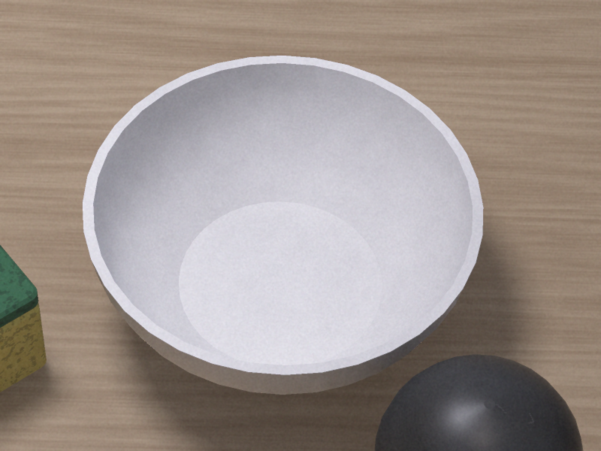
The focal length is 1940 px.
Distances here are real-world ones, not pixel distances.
Determine the distance from the point at [184, 125] to the point at [100, 238]. Answer: About 5.2 cm, straight-line.
Can you tell how far the point at [100, 238] is from the camera? Answer: It's 54.8 cm away.
Give me the depth of the point at [92, 51]. Answer: Close to 63.6 cm.
